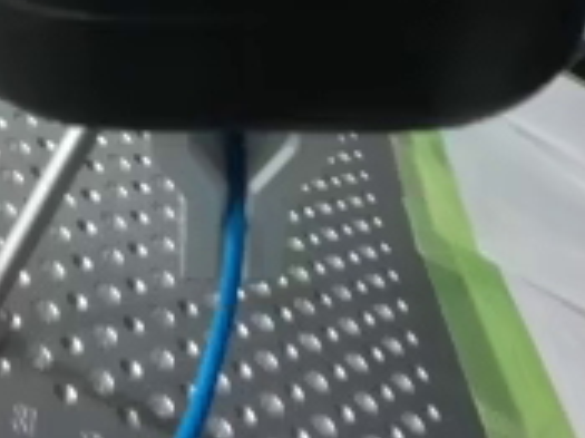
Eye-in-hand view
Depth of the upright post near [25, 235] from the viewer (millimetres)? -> 257 mm
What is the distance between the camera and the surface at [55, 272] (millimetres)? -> 320 mm
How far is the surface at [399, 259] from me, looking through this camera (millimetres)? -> 460 mm
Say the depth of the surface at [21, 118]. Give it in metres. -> 0.375 m
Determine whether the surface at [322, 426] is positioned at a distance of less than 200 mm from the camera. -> no
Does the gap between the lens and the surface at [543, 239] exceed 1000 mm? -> no
